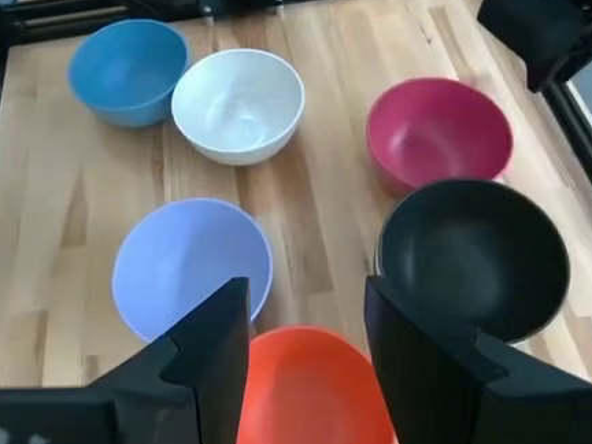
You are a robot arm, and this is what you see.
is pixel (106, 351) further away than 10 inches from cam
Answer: yep
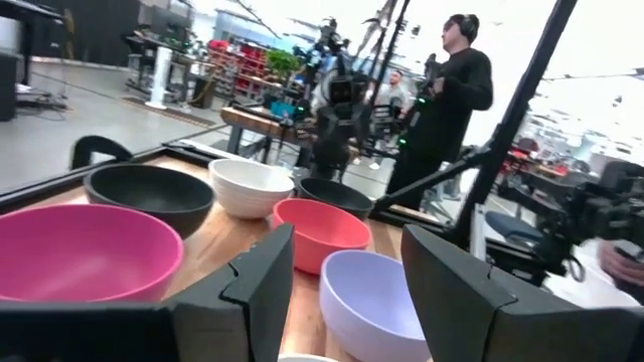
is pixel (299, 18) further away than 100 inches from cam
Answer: yep
